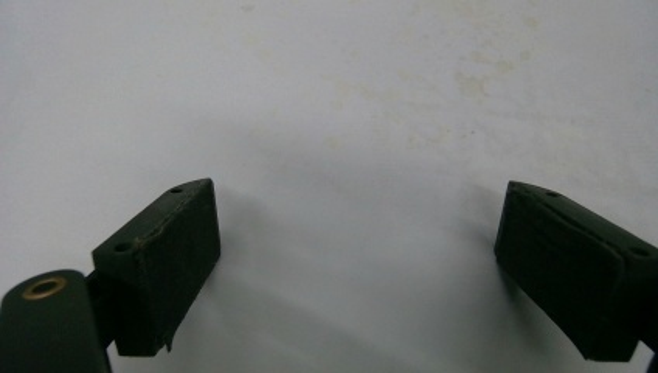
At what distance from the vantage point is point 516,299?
0.316 ft

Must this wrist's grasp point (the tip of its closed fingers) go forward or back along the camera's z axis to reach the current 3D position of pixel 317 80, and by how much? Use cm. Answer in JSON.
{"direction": "forward", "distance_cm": 2.0}

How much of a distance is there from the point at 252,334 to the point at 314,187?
4.8cm

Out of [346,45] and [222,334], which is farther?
[346,45]

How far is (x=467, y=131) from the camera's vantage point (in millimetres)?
122

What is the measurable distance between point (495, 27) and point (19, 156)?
19.3cm

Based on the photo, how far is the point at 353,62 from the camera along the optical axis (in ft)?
0.45

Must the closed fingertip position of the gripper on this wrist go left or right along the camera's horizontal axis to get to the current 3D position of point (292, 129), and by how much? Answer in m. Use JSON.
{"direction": "left", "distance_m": 0.022}

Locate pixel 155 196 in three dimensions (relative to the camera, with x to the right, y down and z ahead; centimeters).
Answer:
(-5.5, 0.3, 10.8)

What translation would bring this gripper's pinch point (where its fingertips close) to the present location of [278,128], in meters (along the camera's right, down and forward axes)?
(-0.027, -0.027, 0.009)

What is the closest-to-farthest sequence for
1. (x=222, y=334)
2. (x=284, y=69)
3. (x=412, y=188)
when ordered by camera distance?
(x=222, y=334)
(x=412, y=188)
(x=284, y=69)

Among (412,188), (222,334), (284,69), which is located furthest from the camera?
(284,69)

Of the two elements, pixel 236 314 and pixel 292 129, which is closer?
pixel 236 314

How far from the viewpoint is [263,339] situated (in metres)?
0.09

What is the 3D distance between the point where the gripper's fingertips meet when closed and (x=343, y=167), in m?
0.01

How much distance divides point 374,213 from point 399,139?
3.0 centimetres

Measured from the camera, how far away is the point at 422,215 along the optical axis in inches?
4.23

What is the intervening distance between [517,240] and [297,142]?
2.91 inches

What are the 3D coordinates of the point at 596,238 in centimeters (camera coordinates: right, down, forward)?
(5.1, 1.0, 6.3)

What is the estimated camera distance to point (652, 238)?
10.5 cm

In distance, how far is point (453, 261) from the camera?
10.1 cm

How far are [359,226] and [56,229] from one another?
0.09 metres

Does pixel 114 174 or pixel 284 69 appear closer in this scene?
pixel 114 174

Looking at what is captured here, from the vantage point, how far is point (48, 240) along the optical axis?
0.334 ft

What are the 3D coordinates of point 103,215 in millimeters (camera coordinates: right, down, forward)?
(-71, 9, 106)

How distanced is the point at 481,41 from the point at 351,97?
0.07m

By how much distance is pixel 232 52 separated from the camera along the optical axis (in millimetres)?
138
